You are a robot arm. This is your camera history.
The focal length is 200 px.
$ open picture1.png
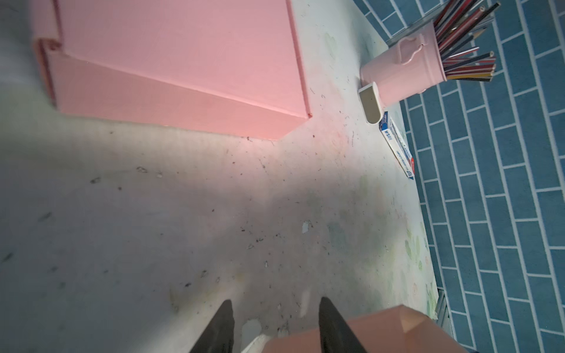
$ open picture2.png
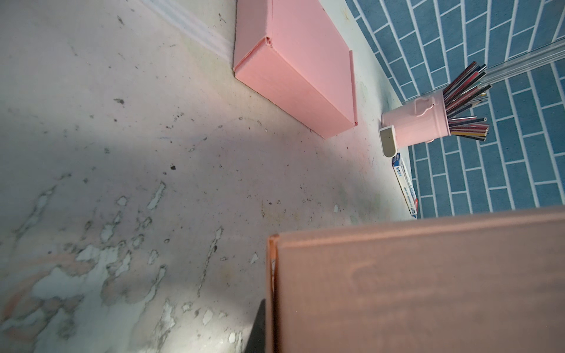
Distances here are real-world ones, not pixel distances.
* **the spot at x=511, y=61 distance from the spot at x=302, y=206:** 32.7 in
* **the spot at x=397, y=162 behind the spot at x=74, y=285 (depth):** 16.1 in
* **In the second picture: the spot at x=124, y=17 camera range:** 4.6 in
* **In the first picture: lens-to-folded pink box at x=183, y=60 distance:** 3.8 in
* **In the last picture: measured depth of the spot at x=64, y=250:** 3.4 in
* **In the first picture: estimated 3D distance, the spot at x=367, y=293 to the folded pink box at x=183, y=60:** 12.4 in
